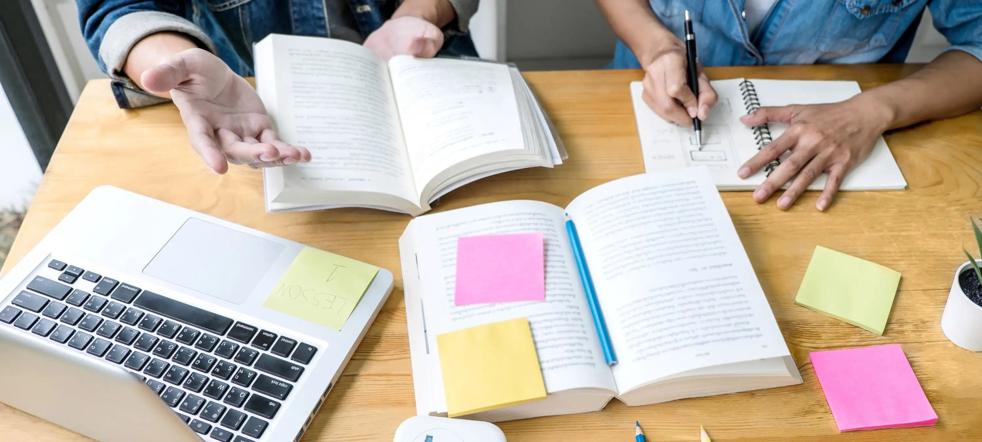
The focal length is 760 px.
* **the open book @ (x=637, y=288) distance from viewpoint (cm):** 59.9
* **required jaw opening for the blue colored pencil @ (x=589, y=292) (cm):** 0.7
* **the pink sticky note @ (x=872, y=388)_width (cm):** 7.0
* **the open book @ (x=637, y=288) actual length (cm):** 28.9
